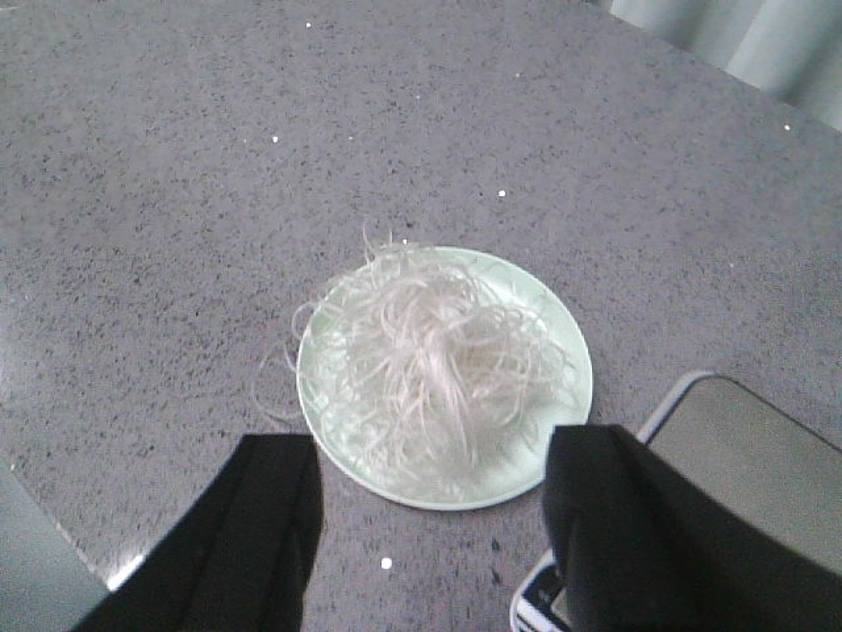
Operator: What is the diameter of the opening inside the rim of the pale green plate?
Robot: About 7 in.
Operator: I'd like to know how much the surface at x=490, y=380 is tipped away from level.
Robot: About 39°.
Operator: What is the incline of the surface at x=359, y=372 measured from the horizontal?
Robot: About 70°.
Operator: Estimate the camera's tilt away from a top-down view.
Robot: About 32°.
